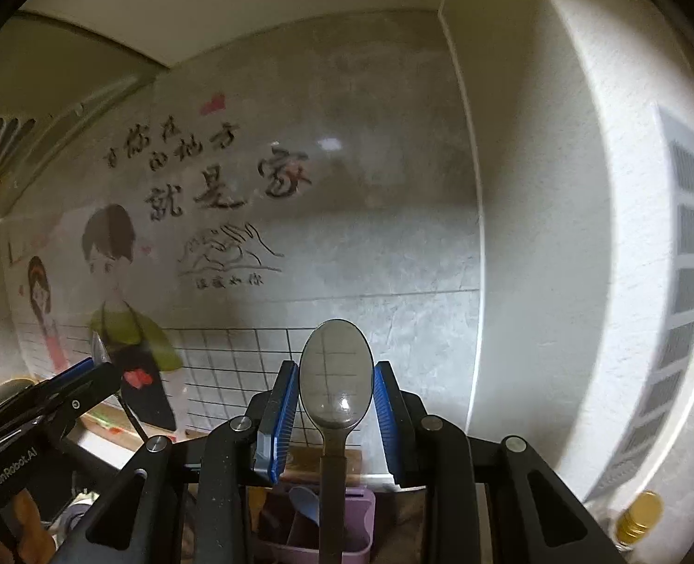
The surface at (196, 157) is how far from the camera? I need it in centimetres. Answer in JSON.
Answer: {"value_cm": 29.2}
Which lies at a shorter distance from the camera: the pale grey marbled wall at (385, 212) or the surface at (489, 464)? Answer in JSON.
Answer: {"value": "surface at (489, 464)"}
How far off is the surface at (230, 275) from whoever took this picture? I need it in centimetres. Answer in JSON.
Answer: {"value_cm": 32.1}
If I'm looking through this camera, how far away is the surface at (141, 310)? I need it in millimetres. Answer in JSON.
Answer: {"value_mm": 351}
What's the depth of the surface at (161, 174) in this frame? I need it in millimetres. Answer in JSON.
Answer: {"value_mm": 301}
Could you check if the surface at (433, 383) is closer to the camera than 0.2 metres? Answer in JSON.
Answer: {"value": false}
